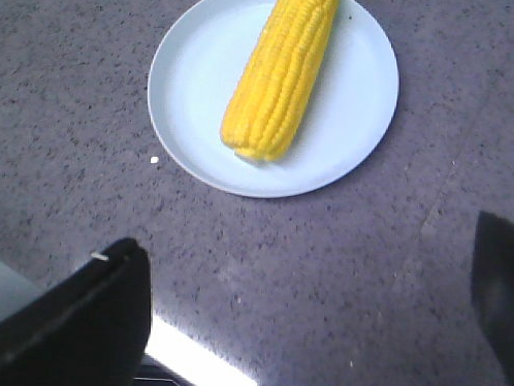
Within 2 inches, is the end effector aimed at the plate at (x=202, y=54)? no
From the fingertips, how far forward (along the gripper axis) is the plate? I need it in inches. about 11.8 inches
